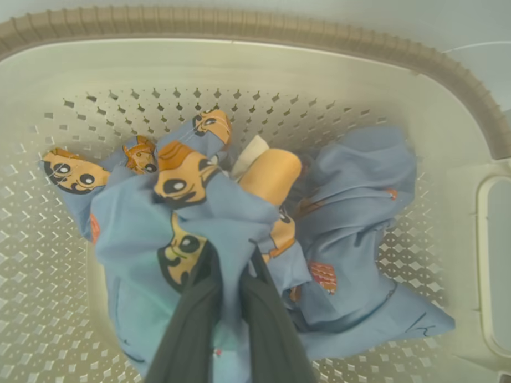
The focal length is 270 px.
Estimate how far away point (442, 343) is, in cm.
16.1
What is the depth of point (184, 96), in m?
0.160
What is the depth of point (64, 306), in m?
0.181
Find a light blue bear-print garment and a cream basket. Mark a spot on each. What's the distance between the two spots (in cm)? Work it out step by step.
Light blue bear-print garment: at (356, 312), depth ≈ 14.8 cm
Cream basket: at (80, 78), depth ≈ 13.2 cm
Gap in the image plane ≈ 18.6 cm
Depth gap = 14.8 - 13.2 = 1.6 cm
Straight-line distance = √(gap in the image plane² + depth gap²) = √(18.6² + 1.6²) = 18.7 cm
